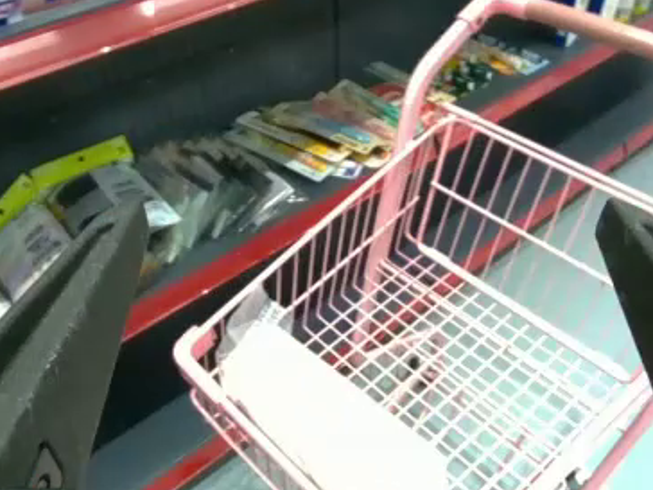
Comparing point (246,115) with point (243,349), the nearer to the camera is point (243,349).
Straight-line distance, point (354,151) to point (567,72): fifty-seven centimetres.
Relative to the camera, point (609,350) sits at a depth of one hundred thirty-three centimetres.
